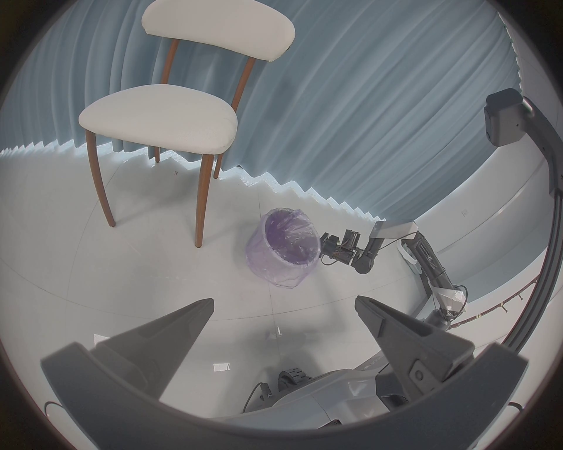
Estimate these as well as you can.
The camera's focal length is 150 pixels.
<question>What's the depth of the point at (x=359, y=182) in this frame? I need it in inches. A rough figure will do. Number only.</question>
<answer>42</answer>
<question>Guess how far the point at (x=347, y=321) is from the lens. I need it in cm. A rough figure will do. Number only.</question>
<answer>70</answer>
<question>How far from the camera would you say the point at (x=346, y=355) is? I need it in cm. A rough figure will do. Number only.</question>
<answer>58</answer>
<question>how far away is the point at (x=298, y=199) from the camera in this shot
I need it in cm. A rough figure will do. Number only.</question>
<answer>110</answer>
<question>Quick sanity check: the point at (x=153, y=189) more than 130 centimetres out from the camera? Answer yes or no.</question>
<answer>no</answer>
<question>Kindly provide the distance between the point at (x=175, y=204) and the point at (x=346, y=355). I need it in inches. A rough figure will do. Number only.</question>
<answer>44</answer>
